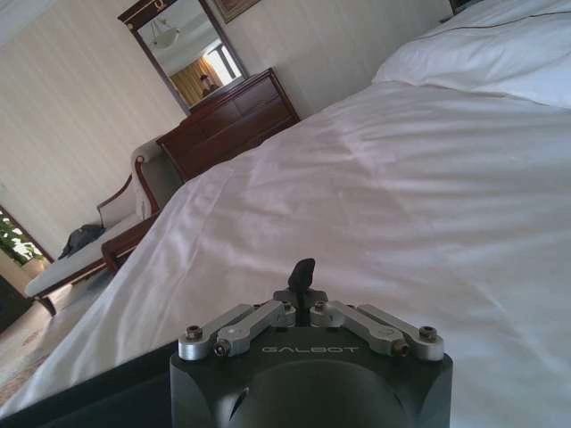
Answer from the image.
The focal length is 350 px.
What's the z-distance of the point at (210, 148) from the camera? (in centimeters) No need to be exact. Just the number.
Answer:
302
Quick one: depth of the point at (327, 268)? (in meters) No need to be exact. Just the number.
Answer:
0.44
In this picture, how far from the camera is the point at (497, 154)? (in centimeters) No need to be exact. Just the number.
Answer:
45
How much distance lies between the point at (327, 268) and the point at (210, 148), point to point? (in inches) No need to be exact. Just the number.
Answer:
108
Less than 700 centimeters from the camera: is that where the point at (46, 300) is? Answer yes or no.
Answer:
yes
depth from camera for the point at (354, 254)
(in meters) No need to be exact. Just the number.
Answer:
0.44
